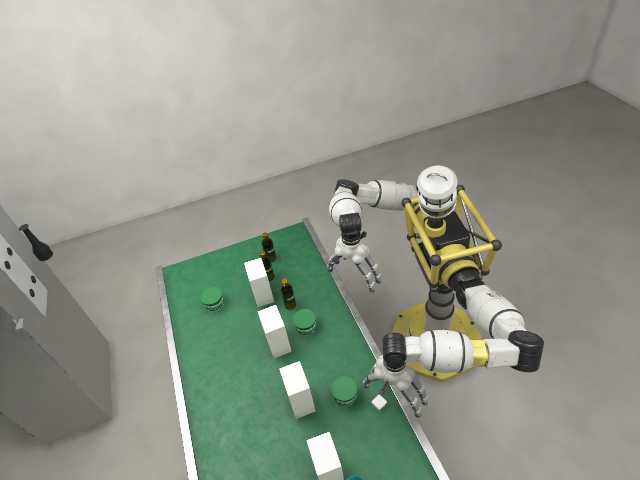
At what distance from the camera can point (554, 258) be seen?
348.5 centimetres

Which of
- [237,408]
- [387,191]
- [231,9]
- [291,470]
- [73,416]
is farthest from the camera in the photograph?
[231,9]

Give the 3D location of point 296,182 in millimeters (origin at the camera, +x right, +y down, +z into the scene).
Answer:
(-226, -553, 4441)

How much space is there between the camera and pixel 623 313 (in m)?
3.102

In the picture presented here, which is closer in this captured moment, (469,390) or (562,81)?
(469,390)

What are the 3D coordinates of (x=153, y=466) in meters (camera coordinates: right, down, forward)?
(-0.976, 1.328, 2.705)

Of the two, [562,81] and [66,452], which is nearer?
[66,452]

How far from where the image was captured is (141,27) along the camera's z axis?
10.767 ft

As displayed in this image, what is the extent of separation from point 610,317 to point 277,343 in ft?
7.709

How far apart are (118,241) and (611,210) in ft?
13.765

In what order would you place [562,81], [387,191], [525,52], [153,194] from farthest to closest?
[562,81] > [525,52] > [153,194] > [387,191]

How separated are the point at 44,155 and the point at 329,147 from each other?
8.049 feet

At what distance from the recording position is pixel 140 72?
3476 millimetres

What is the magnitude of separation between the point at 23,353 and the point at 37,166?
1.935m

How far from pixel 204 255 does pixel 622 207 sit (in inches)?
132.05

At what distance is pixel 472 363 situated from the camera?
5.276ft

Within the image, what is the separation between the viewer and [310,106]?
4.179 meters

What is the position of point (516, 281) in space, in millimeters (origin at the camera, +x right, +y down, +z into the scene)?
(1436, 303, 3372)

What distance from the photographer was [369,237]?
12.570 feet

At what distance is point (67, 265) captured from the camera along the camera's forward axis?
395.5cm

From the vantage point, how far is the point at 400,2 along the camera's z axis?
3840mm

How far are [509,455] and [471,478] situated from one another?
10.12 inches

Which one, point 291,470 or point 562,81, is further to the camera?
point 562,81
